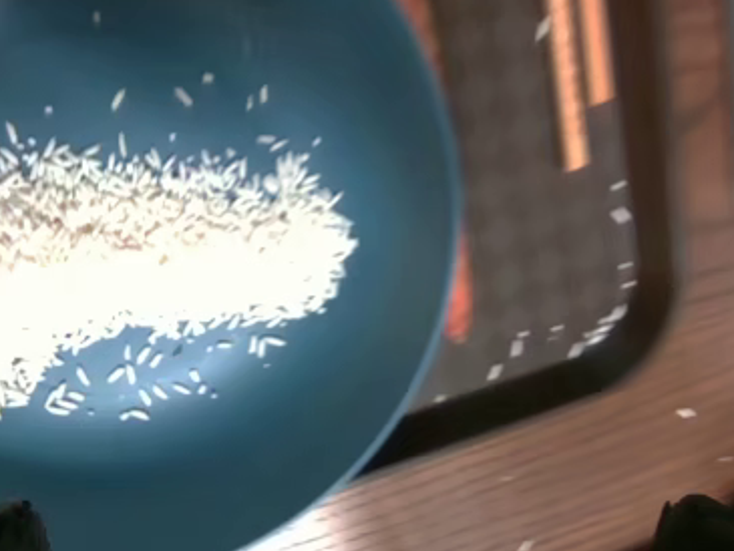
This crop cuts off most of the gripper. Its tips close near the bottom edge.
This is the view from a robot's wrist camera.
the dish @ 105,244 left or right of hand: left
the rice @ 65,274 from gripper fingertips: 15 centimeters
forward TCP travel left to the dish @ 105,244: 12 centimeters
